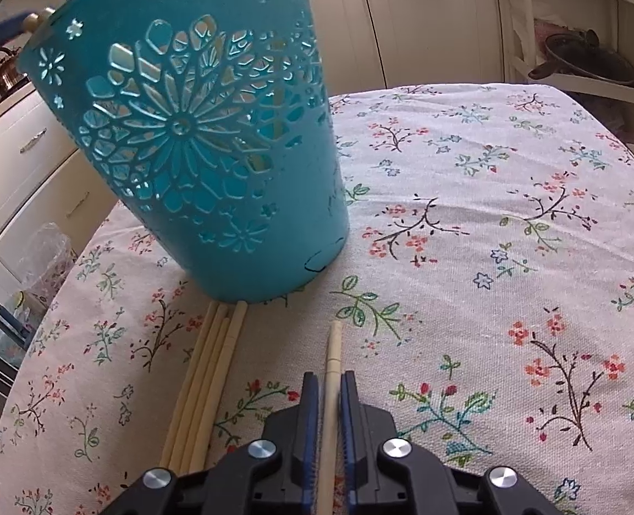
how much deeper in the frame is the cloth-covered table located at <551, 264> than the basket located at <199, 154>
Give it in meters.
0.027 m
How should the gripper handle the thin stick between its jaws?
Hold it firmly but gently so that it doesn't slip or snap.
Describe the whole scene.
A table with a flowery cloth stands in a room with pale cupboards. On it are a teal container with cut-out flower patterns and some thin wooden sticks. A dark gripper in the foreground has one stick between its jaws.
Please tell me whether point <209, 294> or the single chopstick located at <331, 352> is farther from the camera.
point <209, 294>
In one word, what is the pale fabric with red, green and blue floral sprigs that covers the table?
Tablecloth
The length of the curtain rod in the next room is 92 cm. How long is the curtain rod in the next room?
The curtain rod in the next room is 92 cm long.
